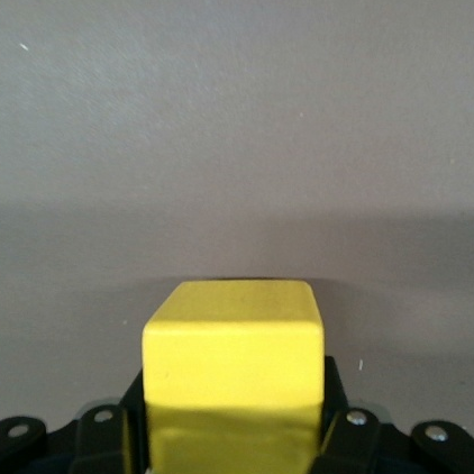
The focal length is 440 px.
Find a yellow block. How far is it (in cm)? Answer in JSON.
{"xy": [234, 346], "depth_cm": 12.3}
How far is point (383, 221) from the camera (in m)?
0.17
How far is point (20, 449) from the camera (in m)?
0.10
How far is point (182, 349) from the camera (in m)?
0.12
